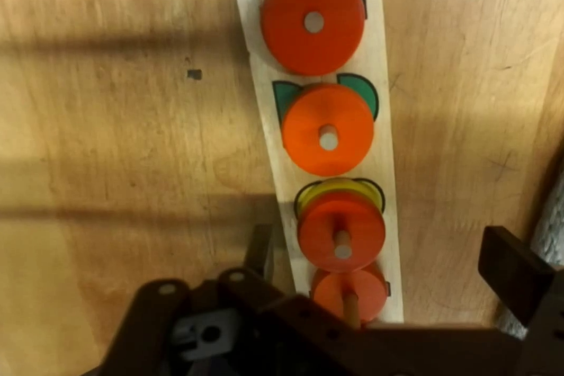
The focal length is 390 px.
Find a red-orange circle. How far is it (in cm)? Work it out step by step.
Pixel: (342, 211)
Edges: (297, 231), (385, 231)
Apparent size = 385 − 297 = 88 px
True size ≈ 3.5 cm
Depth = focal length × true size / apparent size = 390 × 3.5 / 88 = 15.5 cm
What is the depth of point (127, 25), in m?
0.160
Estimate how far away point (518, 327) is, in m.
0.200
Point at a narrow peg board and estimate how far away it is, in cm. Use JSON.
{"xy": [366, 65], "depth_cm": 15.8}
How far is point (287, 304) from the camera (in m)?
0.095
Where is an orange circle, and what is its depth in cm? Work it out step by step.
Pixel: (328, 105)
Edges: (303, 169), (353, 91)
Apparent size = √((353 − 303)² + (169 − 91)²) = 93 px
True size ≈ 3.6 cm
Depth = focal length × true size / apparent size = 390 × 3.6 / 93 = 15.1 cm
